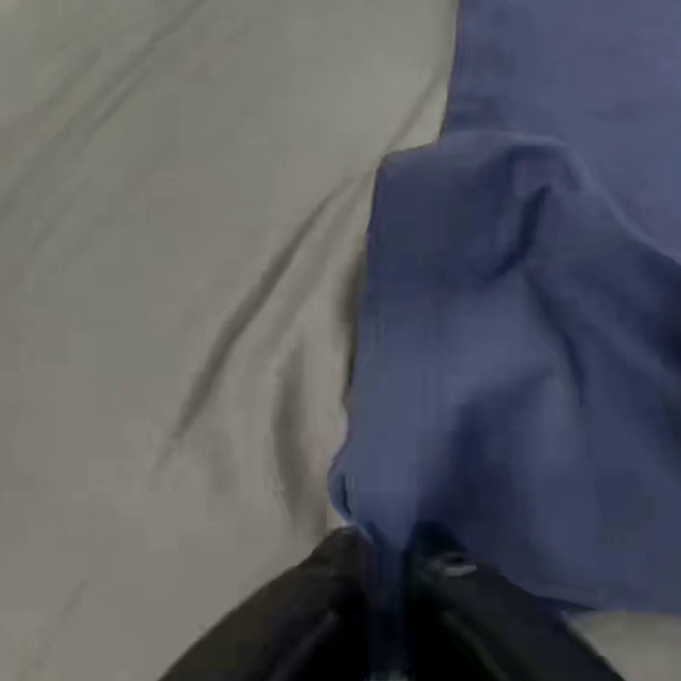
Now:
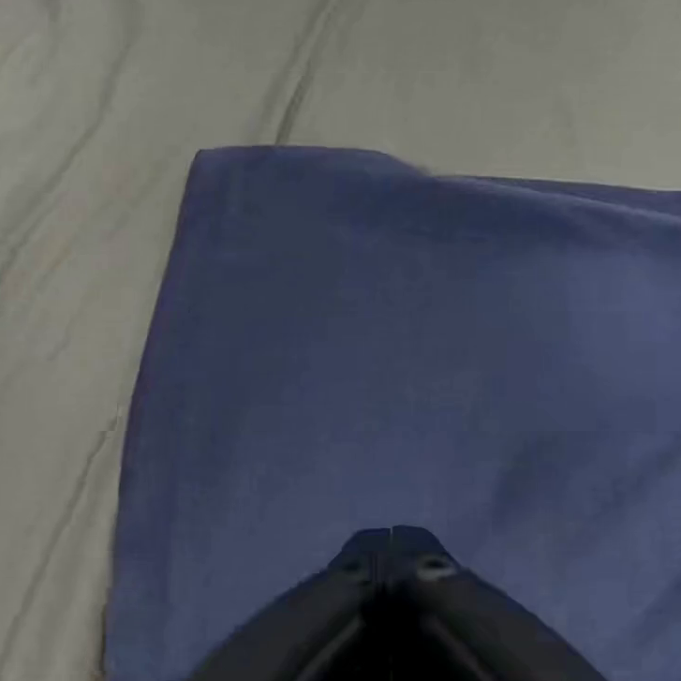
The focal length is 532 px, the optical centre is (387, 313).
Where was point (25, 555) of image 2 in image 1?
[180, 357]
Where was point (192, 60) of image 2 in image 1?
out of view
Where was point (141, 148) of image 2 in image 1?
out of view
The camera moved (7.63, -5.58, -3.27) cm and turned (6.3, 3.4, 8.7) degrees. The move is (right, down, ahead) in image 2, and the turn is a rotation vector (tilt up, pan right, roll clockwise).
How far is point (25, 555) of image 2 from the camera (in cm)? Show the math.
In image 1: (180, 357)
Lens distortion: too large to triangulate
Estimated depth: about 15.1 cm
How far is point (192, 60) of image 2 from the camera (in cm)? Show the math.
In image 1: out of view, so can't triangulate
Estimated depth: about 28.1 cm
